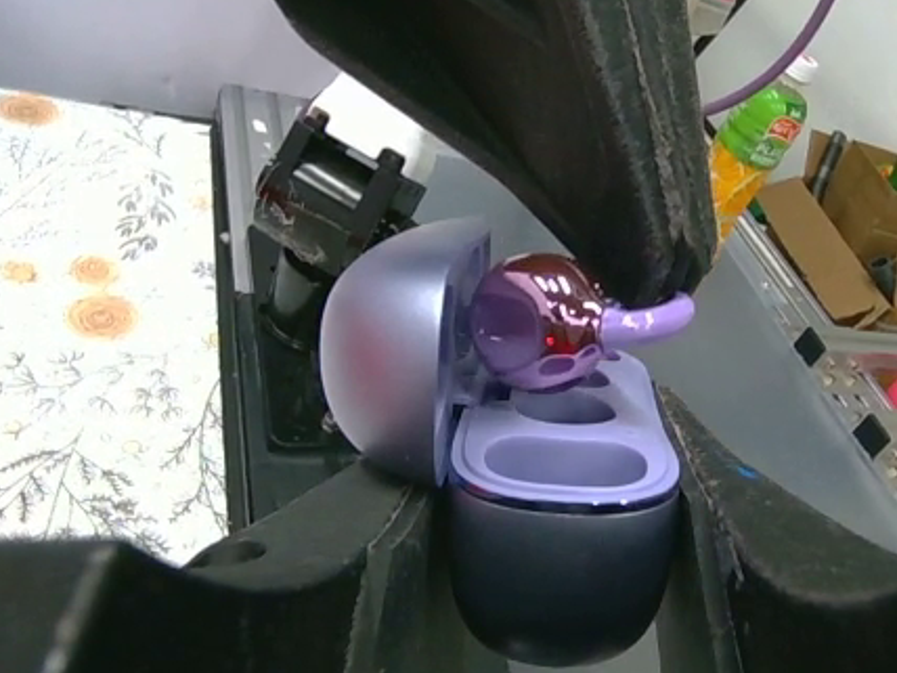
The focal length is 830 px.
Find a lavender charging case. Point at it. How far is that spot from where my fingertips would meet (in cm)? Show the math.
Where the fingertips would meet: at (562, 398), depth ≈ 14.9 cm
Lavender charging case: at (556, 606), depth ≈ 8.8 cm
Forward = object depth - fingertip depth = 8.8 - 14.9 = -6.1 cm
Right of the fingertips ≈ 0.0 cm
Down from the fingertips ≈ 1.5 cm
Straight-line distance = √(forward² + right² + down²) = √((-6.1)² + 0.0² + 1.5²) = 6.3 cm
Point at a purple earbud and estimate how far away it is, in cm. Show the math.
Position in the image: (541, 323)
Edges: (550, 254), (600, 358)
Size in pixels = √((600 - 550)² + (358 - 254)²) = 115 px
Actual size ≈ 1.4 cm
Distance = focal length · actual size / size in pixels = 830 · 1.4 / 115 = 10.1 cm
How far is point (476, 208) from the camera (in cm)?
73.9
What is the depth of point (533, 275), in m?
0.10
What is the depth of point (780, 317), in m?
0.82
